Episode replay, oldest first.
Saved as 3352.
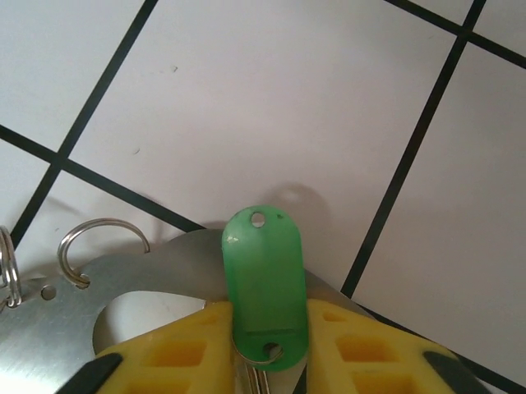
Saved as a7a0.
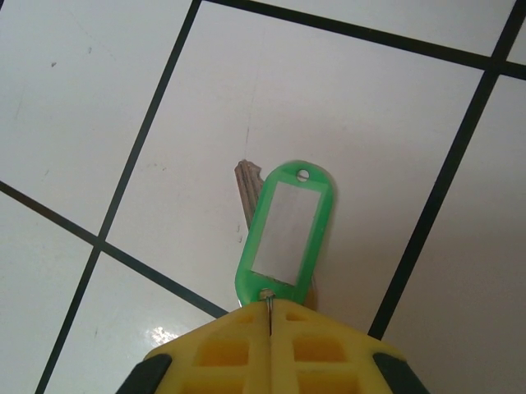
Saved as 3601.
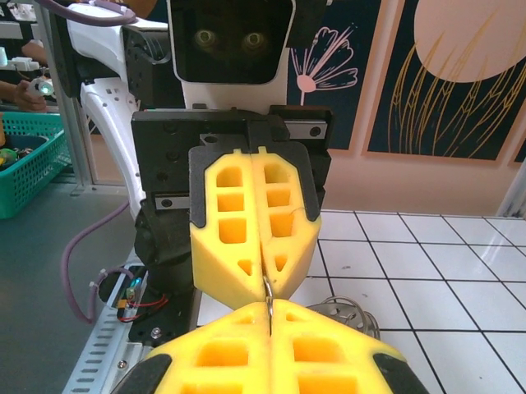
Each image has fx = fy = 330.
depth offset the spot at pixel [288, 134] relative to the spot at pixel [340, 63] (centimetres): -48.3
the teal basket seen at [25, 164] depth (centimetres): 56.8
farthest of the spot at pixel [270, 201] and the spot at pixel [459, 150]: spot at pixel [459, 150]
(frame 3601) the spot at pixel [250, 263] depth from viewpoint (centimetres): 11.3
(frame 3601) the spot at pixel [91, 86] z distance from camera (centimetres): 41.4
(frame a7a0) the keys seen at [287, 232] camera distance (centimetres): 10.2
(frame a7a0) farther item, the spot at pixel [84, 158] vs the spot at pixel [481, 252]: spot at pixel [84, 158]
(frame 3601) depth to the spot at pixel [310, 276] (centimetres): 52.6
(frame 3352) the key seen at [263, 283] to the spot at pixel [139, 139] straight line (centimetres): 6.0
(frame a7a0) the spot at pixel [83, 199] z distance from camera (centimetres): 12.6
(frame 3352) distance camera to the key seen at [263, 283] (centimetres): 8.7
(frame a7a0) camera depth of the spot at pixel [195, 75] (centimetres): 11.6
